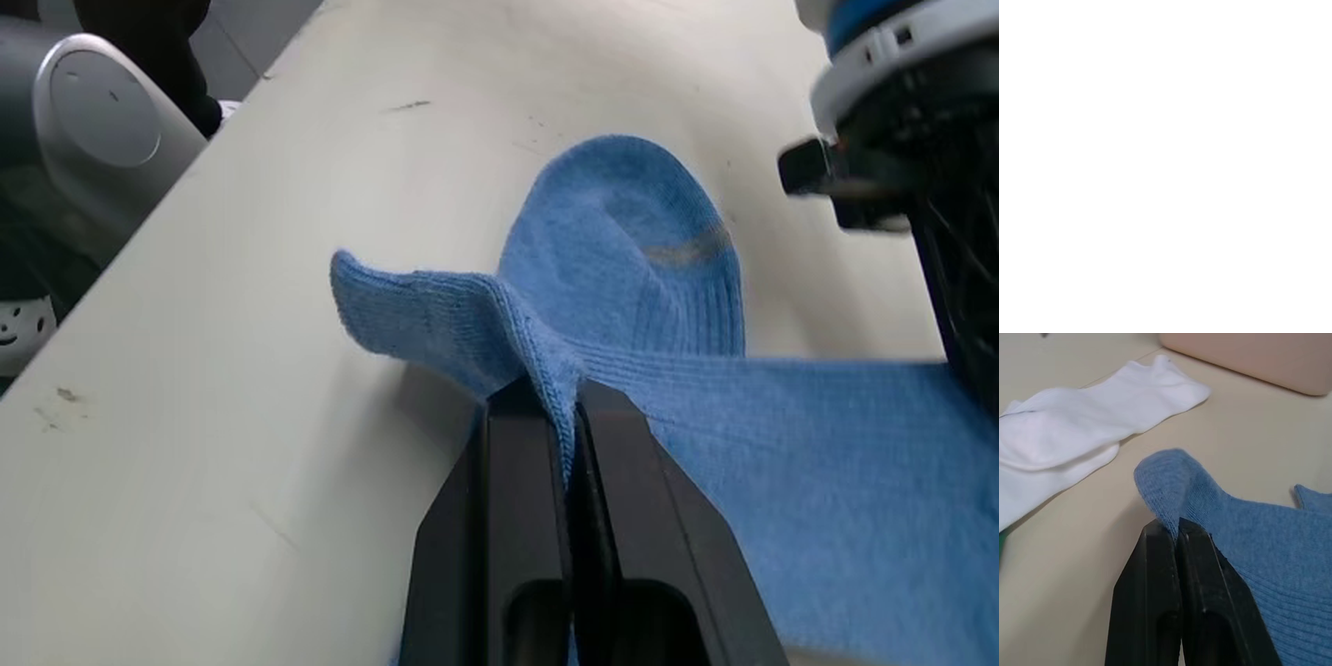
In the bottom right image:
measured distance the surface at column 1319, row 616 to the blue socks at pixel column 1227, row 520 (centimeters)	5.3
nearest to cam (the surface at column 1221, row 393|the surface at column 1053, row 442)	surface at column 1053, row 442
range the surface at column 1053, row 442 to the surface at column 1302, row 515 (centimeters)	15.2
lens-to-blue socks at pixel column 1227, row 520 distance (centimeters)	13.7
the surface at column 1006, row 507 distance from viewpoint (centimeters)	14.3
